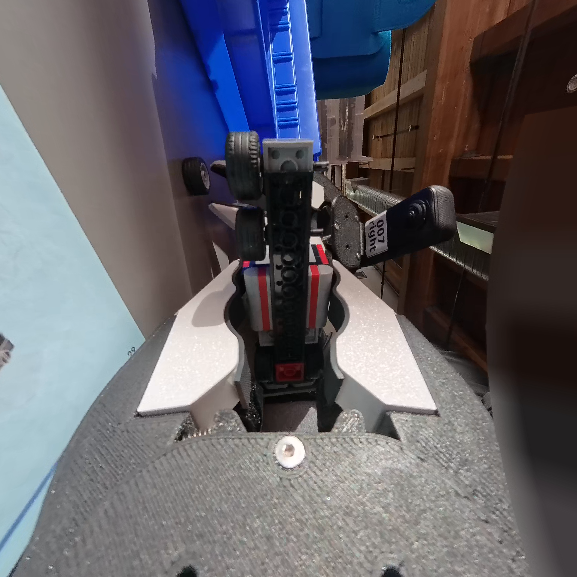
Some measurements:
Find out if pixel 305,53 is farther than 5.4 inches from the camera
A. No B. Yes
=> B
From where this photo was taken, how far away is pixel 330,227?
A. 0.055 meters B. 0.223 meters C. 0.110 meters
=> B
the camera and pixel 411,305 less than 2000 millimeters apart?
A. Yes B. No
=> B
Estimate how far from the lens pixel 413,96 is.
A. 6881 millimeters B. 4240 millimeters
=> B
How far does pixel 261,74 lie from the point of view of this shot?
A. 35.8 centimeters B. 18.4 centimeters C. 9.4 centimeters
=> B
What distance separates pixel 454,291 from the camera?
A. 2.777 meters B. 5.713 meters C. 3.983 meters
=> C
